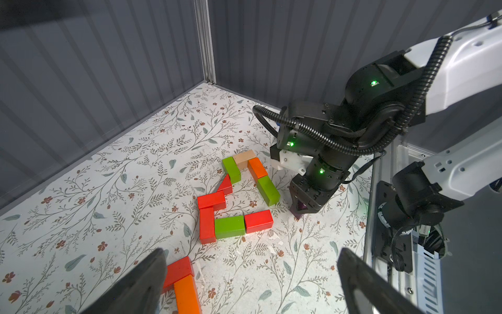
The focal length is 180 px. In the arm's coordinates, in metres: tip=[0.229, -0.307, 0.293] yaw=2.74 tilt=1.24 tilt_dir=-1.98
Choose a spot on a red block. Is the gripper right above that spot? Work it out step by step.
Red block: at (178, 271)
Spot straight below the gripper: (244, 311)
Offset right in the image ≈ -0.114 m
Offset up in the image ≈ 0.047 m
Image right, in the arm's axes = (cos(yaw), sin(yaw)) = (cos(2.74), sin(2.74)) = (-0.920, 0.391)
Image up, in the arm's axes = (-sin(yaw), cos(yaw)) = (-0.391, -0.920)
Move = offset right · image right + offset up · image up = -0.114 · (-0.920, 0.391) + 0.047 · (-0.391, -0.920) = (0.087, -0.088) m
Target = tip + move = (0.229, -0.307) + (0.087, -0.088) = (0.316, -0.395) m
Distance to move = √(0.087² + (-0.088)²) = 0.124 m
Lined up (within 0.02 m)? 0.124 ≥ 0.02, so no
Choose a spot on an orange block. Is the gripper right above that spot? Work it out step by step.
Orange block: at (188, 295)
Spot straight below the gripper: (244, 311)
Offset right in the image ≈ -0.090 m
Offset up in the image ≈ 0.016 m
Image right, in the arm's axes = (cos(yaw), sin(yaw)) = (cos(2.74), sin(2.74)) = (-0.920, 0.391)
Image up, in the arm's axes = (-sin(yaw), cos(yaw)) = (-0.391, -0.920)
Move = offset right · image right + offset up · image up = -0.090 · (-0.920, 0.391) + 0.016 · (-0.391, -0.920) = (0.077, -0.050) m
Target = tip + move = (0.229, -0.307) + (0.077, -0.050) = (0.306, -0.357) m
Distance to move = √(0.077² + (-0.050)²) = 0.092 m
Lined up (within 0.02 m)? 0.092 ≥ 0.02, so no
